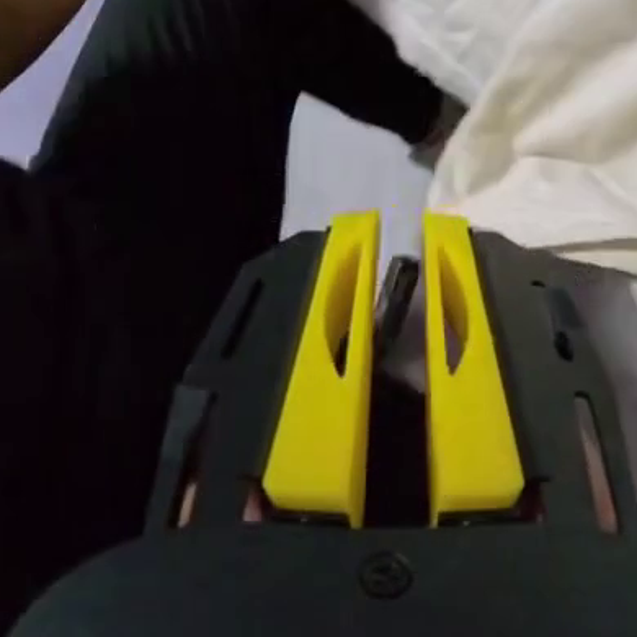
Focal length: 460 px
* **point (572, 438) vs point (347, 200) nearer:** Point (572, 438)
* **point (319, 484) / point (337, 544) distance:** 0.013 m
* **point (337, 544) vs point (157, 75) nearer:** Point (337, 544)
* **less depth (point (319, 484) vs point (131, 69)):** Point (319, 484)
